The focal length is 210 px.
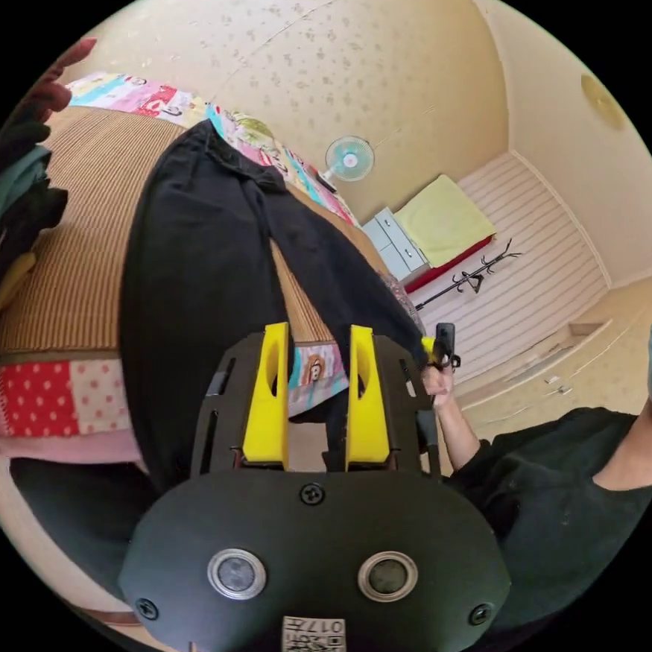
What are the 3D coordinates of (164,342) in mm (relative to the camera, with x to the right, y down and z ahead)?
(-218, 21, 232)

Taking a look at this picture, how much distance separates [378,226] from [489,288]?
5.763 ft

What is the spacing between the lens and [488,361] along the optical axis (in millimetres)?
2379

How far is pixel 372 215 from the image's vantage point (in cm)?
268.5

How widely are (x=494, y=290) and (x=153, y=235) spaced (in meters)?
3.307

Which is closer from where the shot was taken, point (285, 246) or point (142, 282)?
point (142, 282)

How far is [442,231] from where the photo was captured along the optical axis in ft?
7.608

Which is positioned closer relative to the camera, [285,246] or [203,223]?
[203,223]

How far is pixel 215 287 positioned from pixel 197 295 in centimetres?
3.9

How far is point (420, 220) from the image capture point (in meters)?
2.457

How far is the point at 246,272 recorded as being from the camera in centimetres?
38.6

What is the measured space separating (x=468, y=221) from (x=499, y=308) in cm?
122.7

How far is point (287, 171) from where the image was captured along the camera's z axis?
1104 mm

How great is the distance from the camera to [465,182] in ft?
7.711

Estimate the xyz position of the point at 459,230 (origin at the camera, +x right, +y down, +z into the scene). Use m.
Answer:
(1.695, -1.216, 2.196)

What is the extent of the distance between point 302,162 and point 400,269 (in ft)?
5.435

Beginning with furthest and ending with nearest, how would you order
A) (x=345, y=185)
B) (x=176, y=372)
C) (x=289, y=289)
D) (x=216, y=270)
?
(x=345, y=185)
(x=289, y=289)
(x=216, y=270)
(x=176, y=372)

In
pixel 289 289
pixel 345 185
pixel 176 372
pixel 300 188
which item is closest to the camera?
pixel 176 372

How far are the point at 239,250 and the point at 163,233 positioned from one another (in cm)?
16.0

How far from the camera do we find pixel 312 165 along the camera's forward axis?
1.713 meters

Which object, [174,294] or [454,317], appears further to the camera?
[454,317]

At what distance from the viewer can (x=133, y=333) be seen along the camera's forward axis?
7.98 inches

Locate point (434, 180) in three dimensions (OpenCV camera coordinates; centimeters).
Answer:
(153.5, -206.1, 232.8)
